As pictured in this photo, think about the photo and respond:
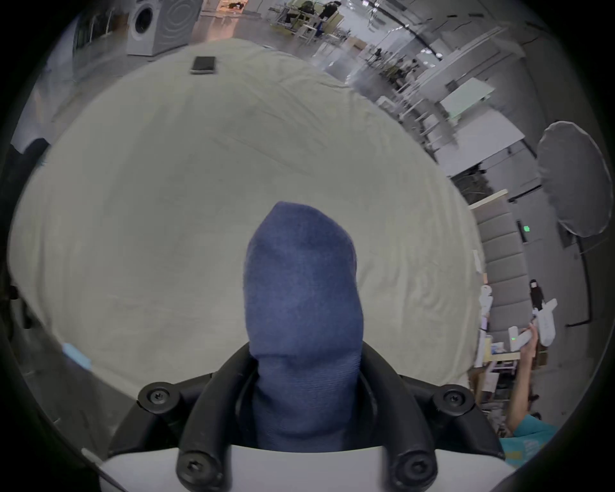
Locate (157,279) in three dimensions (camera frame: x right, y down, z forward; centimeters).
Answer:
(-18.8, 4.2, 17.7)

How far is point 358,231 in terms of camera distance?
34.9cm

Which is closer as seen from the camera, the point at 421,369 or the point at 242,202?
the point at 242,202

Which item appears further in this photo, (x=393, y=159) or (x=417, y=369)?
(x=393, y=159)

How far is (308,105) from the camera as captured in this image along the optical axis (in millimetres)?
428

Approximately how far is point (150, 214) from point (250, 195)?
0.156 m

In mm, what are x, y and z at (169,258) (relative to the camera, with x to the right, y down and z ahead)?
(-177, 15, 191)

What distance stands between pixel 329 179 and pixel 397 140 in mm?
559

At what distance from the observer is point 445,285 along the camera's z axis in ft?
1.573

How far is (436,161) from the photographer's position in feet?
8.549

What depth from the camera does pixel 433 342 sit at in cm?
37.9

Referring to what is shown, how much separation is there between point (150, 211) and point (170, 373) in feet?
0.713

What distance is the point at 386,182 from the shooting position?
18.25 inches

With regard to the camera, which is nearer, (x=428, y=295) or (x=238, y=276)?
(x=238, y=276)

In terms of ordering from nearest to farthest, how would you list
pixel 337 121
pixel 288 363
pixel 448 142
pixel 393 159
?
pixel 288 363
pixel 337 121
pixel 393 159
pixel 448 142

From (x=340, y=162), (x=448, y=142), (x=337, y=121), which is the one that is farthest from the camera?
(x=448, y=142)

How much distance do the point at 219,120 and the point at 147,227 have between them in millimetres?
249

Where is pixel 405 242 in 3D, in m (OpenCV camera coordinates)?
(0.246, -0.010, 0.418)

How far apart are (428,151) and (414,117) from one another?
165.3cm

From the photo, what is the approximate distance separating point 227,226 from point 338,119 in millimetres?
477

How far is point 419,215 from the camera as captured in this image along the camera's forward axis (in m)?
0.505

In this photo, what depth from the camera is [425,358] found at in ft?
1.144

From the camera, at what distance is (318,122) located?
1.355ft
